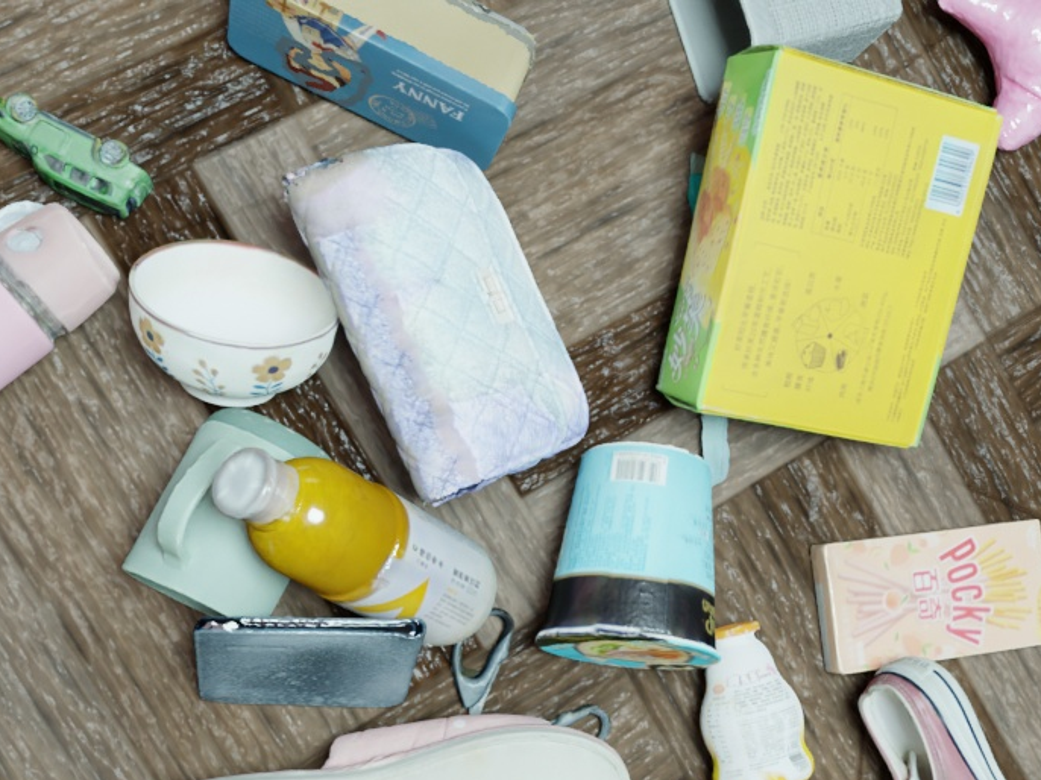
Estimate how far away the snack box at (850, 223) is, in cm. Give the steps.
Edge pixels: (868, 70), (787, 428)
Real span across the line of sight ≈ 22.2 cm
Apparent span = √((868 - 787)² + (428 - 70)²) = 367 px
Focal length ≈ 1390 px
Depth = focal length × real span / apparent span = 1390 × 22.2 / 367 = 84.1 cm
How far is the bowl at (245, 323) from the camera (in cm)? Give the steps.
Edge pixels: (131, 323), (338, 323)
Real span across the line of sight ≈ 11.6 cm
Apparent span = 338 - 131 = 207 px
Depth = focal length × real span / apparent span = 1390 × 11.6 / 207 = 77.9 cm
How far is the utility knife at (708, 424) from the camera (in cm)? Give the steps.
Edge pixels: (696, 153), (717, 486)
Real span across the line of sight ≈ 21.3 cm
Apparent span = √((717 - 696)² + (486 - 153)²) = 334 px
Depth = focal length × real span / apparent span = 1390 × 21.3 / 334 = 88.6 cm
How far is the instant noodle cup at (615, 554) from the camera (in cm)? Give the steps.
Edge pixels: (629, 441), (629, 668)
Real span across the line of sight ≈ 13.5 cm
Apparent span = 668 - 441 = 227 px
Depth = focal length × real span / apparent span = 1390 × 13.5 / 227 = 82.7 cm
